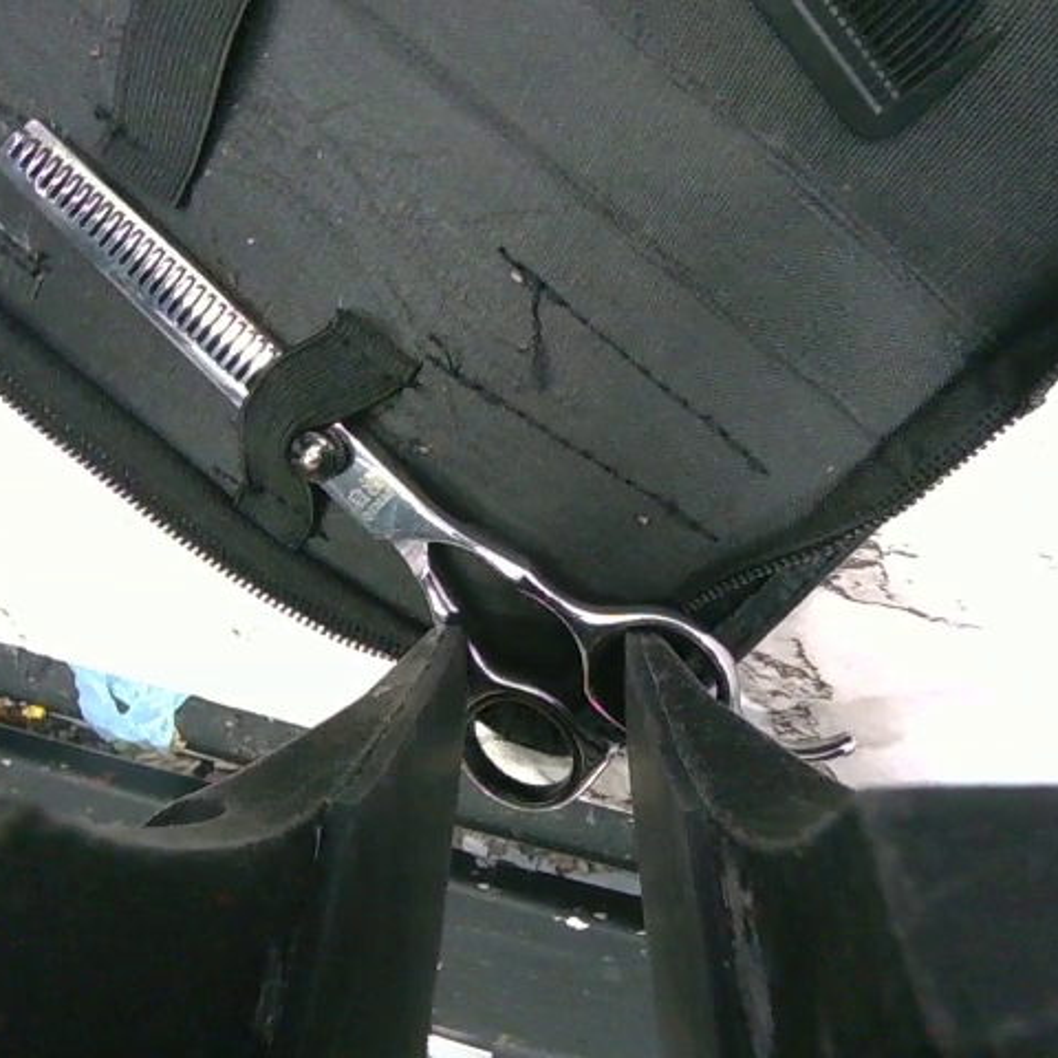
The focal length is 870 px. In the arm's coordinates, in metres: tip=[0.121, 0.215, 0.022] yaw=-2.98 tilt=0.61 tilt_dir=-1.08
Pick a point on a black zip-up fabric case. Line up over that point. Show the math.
Black zip-up fabric case: at (713, 270)
Where the gripper would land: (549, 639)
Offset right in the image ≈ 0.026 m
Offset up in the image ≈ 0.062 m
Image right, in the arm's axes = (cos(yaw), sin(yaw)) = (cos(-2.98), sin(-2.98)) = (-0.987, -0.161)
Image up, in the arm's axes = (-sin(yaw), cos(yaw)) = (0.161, -0.987)
Move = offset right × image right + offset up × image up = 0.026 × (-0.987, -0.161) + 0.062 × (0.161, -0.987) = (-0.016, -0.065) m
Target = tip + move = (0.121, 0.215) + (-0.016, -0.065) = (0.105, 0.150) m
Length of the move = √((-0.016)² + (-0.065)²) = 0.067 m
Lined up before the move (within 0.02 m)? 0.067 ≥ 0.02, so no
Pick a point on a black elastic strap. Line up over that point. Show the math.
Black elastic strap: at (325, 380)
Where the gripper would land: (549, 639)
Offset right in the image ≈ -0.036 m
Offset up in the image ≈ 0.045 m
Image right, in the arm's axes = (cos(yaw), sin(yaw)) = (cos(-2.98), sin(-2.98)) = (-0.987, -0.161)
Image up, in the arm's axes = (-sin(yaw), cos(yaw)) = (0.161, -0.987)
Move = offset right × image right + offset up × image up = -0.036 × (-0.987, -0.161) + 0.045 × (0.161, -0.987) = (0.043, -0.039) m
Target = tip + move = (0.121, 0.215) + (0.043, -0.039) = (0.164, 0.176) m
Length of the move = √(0.043² + (-0.039)²) = 0.058 m
Lined up before the move (within 0.02 m)? 0.058 ≥ 0.02, so no
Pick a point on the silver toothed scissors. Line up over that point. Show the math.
Silver toothed scissors: at (128, 252)
Where the gripper would land: (549, 639)
Offset right in the image ≈ -0.071 m
Offset up in the image ≈ 0.066 m
Image right, in the arm's axes = (cos(yaw), sin(yaw)) = (cos(-2.98), sin(-2.98)) = (-0.987, -0.161)
Image up, in the arm's axes = (-sin(yaw), cos(yaw)) = (0.161, -0.987)
Move = offset right × image right + offset up × image up = -0.071 × (-0.987, -0.161) + 0.066 × (0.161, -0.987) = (0.081, -0.054) m
Target = tip + move = (0.121, 0.215) + (0.081, -0.054) = (0.202, 0.161) m
Length of the move = √(0.081² + (-0.054)²) = 0.097 m
Lined up before the move (within 0.02 m)? 0.097 ≥ 0.02, so no
